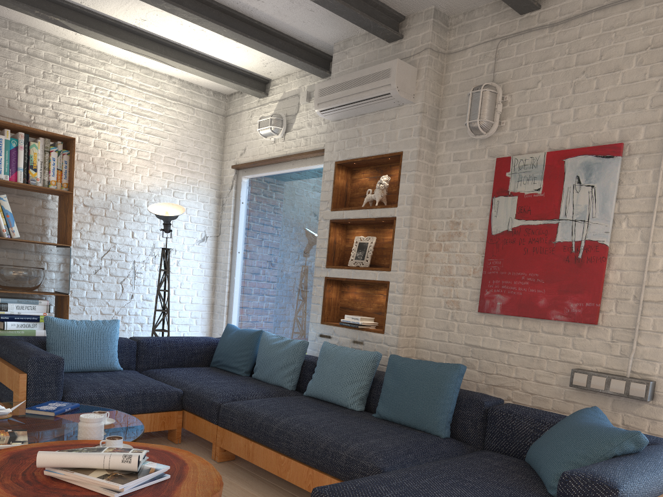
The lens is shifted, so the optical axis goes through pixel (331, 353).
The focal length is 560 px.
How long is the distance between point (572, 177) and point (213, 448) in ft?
8.81

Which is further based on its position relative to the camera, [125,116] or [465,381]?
[125,116]

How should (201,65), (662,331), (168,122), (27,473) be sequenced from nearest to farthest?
(27,473)
(662,331)
(201,65)
(168,122)

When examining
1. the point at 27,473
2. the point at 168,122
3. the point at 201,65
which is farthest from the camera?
the point at 168,122

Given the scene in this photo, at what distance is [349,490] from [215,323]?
4.09m

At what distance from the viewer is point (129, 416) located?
2.98 meters

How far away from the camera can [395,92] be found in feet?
12.0

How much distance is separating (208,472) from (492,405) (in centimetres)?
168

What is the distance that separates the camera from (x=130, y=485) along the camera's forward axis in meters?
1.84

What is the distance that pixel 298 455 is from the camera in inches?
118

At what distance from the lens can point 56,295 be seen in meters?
4.58

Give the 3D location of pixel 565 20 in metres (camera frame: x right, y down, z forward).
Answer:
(1.31, -1.87, 3.17)

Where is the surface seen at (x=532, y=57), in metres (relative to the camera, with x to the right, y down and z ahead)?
(1.18, -1.74, 3.32)

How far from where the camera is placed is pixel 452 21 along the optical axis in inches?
147

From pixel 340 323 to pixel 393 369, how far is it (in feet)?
3.31

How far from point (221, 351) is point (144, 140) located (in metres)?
2.21

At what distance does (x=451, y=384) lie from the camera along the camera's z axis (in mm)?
3112

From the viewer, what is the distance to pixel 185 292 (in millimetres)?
5777

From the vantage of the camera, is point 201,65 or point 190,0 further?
point 201,65

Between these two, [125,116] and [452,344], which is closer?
[452,344]

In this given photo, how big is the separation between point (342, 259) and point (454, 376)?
175 centimetres

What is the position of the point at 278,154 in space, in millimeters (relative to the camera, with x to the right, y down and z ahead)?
(-481, -1818, 5144)

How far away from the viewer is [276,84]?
516cm
